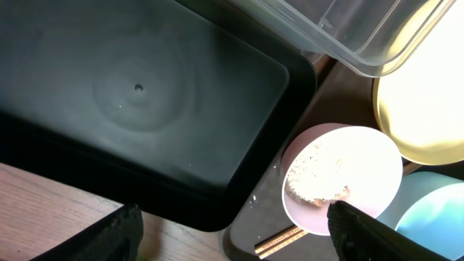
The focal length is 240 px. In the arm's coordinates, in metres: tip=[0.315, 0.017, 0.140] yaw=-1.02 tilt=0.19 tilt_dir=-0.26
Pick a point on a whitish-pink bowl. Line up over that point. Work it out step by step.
Whitish-pink bowl: at (371, 156)
Going straight down, the gripper lands at: (213, 116)
Error right in the picture ≈ 0.161 m
Error up in the picture ≈ -0.039 m
Picture right, in the arm's axes = (cos(yaw), sin(yaw)) = (cos(-1.02), sin(-1.02)) = (0.523, -0.852)
Picture up, in the arm's axes = (-sin(yaw), cos(yaw)) = (0.852, 0.523)
Move = error right × picture right + error up × picture up = 0.161 × (0.523, -0.852) + (-0.039) × (0.852, 0.523) = (0.051, -0.158) m
Target = tip + move = (0.315, 0.017) + (0.051, -0.158) = (0.366, -0.141) m
Length of the move = √(0.051² + (-0.158)²) = 0.166 m
Already lined up (within 0.02 m)? 0.166 ≥ 0.02, so no
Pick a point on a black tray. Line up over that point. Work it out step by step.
Black tray: at (154, 105)
Going straight down, the gripper lands at: (213, 116)
Error right in the picture ≈ -0.056 m
Error up in the picture ≈ 0.012 m
Picture right, in the arm's axes = (cos(yaw), sin(yaw)) = (cos(-1.02), sin(-1.02)) = (0.523, -0.852)
Picture up, in the arm's axes = (-sin(yaw), cos(yaw)) = (0.852, 0.523)
Move = error right × picture right + error up × picture up = -0.056 × (0.523, -0.852) + 0.012 × (0.852, 0.523) = (-0.019, 0.054) m
Target = tip + move = (0.315, 0.017) + (-0.019, 0.054) = (0.296, 0.071) m
Length of the move = √((-0.019)² + 0.054²) = 0.057 m
Already lined up (within 0.02 m)? 0.057 ≥ 0.02, so no
